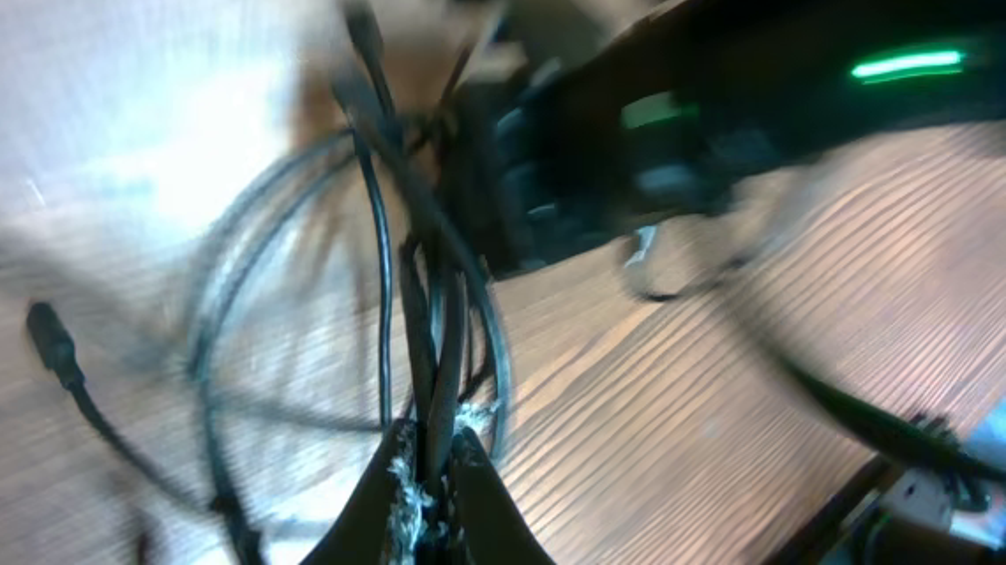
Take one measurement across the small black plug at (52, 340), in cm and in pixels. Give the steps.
Physical size ≈ 3.3 cm
Edges: (34, 303), (75, 385)
Size in pixels = √((75 - 34)² + (385 - 303)²) = 92 px
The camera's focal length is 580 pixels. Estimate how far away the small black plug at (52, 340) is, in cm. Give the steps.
Depth = focal length · physical size / size in pixels = 580 · 3.3 / 92 = 20.8 cm
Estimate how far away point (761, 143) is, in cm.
14.5
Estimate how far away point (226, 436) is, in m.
0.231
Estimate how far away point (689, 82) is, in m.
0.151
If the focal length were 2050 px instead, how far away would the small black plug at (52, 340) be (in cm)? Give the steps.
Depth = focal length · physical size / size in pixels = 2050 · 3.3 / 92 = 73.5 cm
